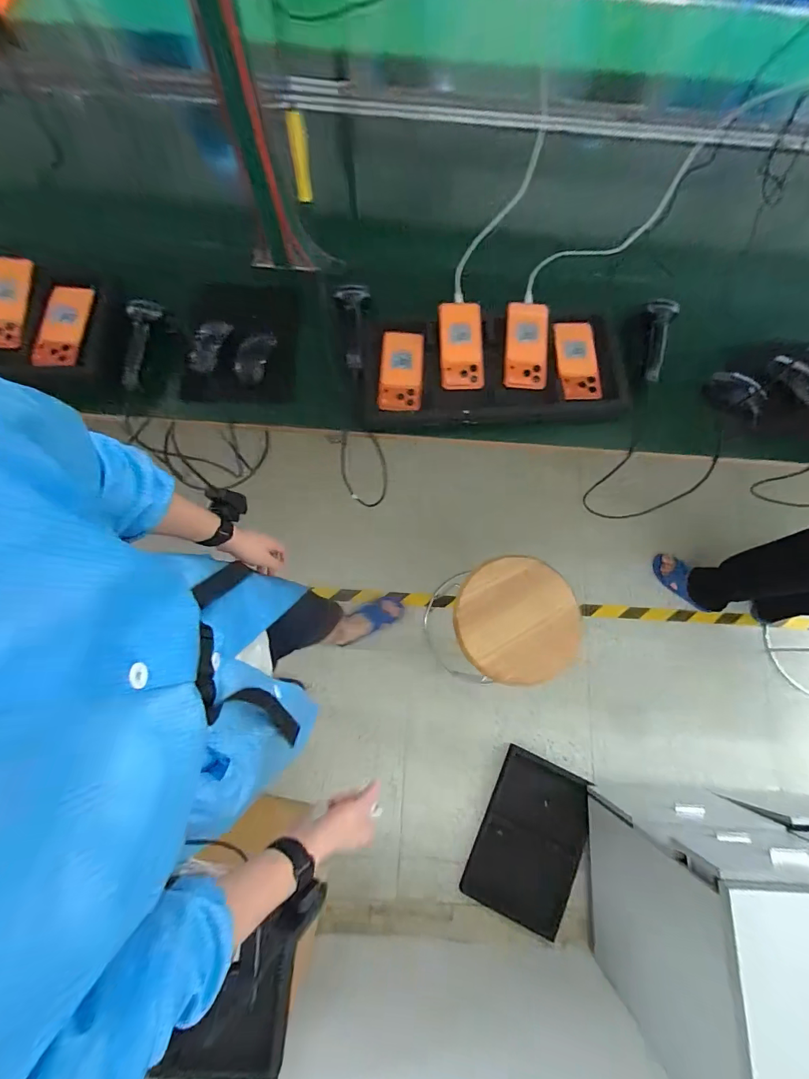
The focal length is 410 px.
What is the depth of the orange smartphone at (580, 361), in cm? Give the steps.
Edge pixels: (571, 322), (582, 401)
True size parallel to the image plane: about 15.0 cm
Size in the image = sqrt((582 - 571)^2 + (401 - 322)^2) = 80 px
Distance = focal length * true size / size in the image = 410 * 15.0 / 80 = 76.9 cm
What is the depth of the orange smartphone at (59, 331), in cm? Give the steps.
Edge pixels: (75, 286), (51, 367)
True size parallel to the image plane: about 15.2 cm
Size in the image = sqrt((75 - 51)^2 + (367 - 286)^2) = 84 px
Distance = focal length * true size / size in the image = 410 * 15.2 / 84 = 74.2 cm
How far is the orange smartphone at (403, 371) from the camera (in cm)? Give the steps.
Edge pixels: (403, 331), (398, 411)
True size parallel to the image plane: about 14.8 cm
Size in the image = sqrt((403 - 398)^2 + (411 - 331)^2) = 80 px
Distance = focal length * true size / size in the image = 410 * 14.8 / 80 = 75.8 cm
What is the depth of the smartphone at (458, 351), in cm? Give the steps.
Edge pixels: (459, 302), (463, 390)
True size parallel to the image plane: about 16.5 cm
Size in the image = sqrt((463 - 459)^2 + (390 - 302)^2) = 88 px
Distance = focal length * true size / size in the image = 410 * 16.5 / 88 = 76.9 cm
